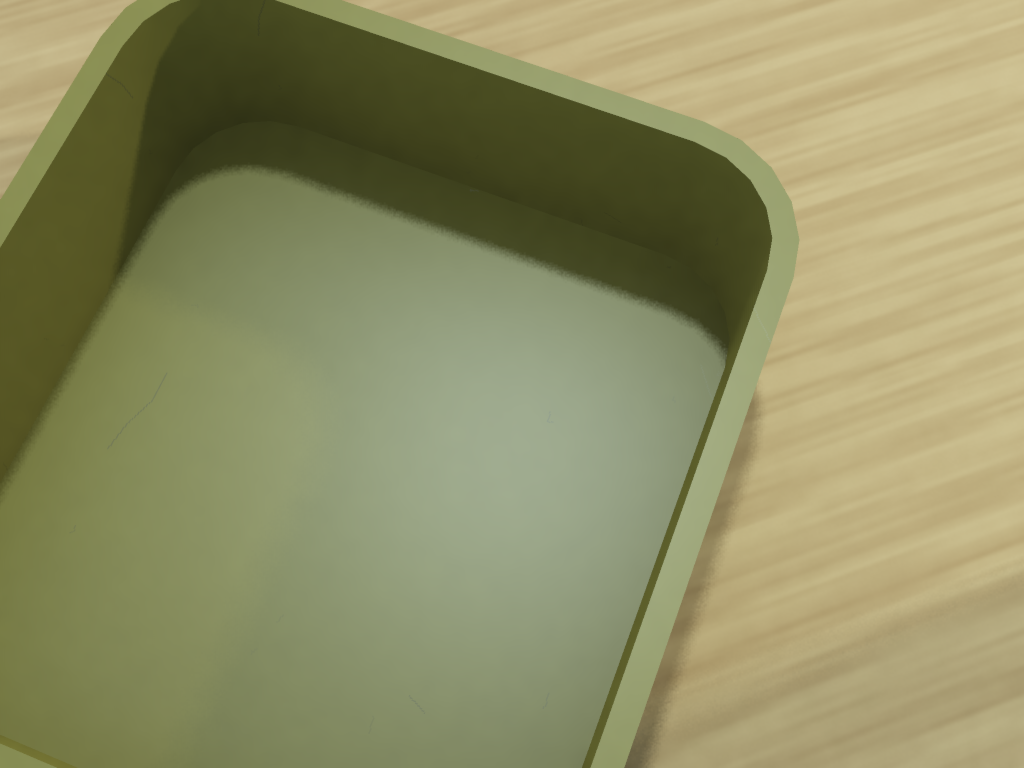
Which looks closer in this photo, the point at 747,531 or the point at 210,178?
the point at 747,531

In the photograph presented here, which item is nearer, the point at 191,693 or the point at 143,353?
the point at 191,693

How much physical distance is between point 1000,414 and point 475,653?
134 mm

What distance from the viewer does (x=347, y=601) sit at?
28.2cm

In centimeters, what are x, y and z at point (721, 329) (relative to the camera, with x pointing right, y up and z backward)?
(4.9, 1.3, -30.7)

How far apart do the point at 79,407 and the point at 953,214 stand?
215 mm

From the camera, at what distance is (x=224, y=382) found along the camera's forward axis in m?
0.30

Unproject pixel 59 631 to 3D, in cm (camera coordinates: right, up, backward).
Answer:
(-9.7, -5.3, -27.9)

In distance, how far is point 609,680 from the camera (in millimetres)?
276

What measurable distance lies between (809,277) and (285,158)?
13.2cm

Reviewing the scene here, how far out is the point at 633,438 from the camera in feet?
0.97

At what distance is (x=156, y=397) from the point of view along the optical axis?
11.76 inches

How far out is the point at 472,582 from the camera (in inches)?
11.18

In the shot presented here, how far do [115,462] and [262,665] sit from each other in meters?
0.06

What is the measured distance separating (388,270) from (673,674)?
0.12 m

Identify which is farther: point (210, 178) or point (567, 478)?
point (210, 178)

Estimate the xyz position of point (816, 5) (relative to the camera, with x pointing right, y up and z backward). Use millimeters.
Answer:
(81, 100, -346)

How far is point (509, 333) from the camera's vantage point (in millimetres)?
306

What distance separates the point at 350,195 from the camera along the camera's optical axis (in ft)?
1.05

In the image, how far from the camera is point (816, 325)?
1.021 ft

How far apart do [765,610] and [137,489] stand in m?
0.14
